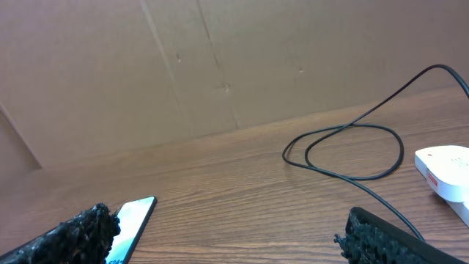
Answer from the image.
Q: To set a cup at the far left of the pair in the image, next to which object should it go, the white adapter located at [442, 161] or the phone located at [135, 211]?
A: The phone.
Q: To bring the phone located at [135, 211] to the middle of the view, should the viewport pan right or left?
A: Left.
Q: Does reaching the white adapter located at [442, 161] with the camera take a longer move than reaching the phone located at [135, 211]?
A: No.
